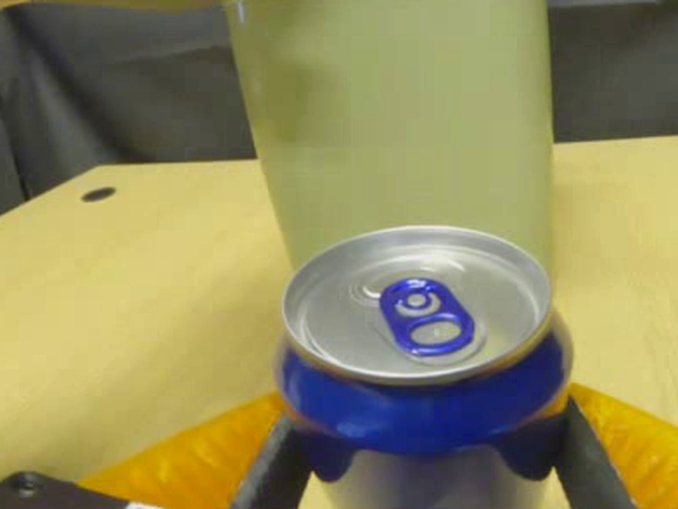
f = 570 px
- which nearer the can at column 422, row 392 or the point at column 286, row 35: can at column 422, row 392
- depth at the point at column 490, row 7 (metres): 0.25
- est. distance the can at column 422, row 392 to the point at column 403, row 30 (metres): 0.23
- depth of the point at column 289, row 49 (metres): 0.30
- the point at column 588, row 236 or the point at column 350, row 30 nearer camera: point at column 350, row 30
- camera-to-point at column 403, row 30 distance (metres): 0.27
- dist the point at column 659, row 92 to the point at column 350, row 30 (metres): 0.54
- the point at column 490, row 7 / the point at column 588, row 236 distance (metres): 0.26
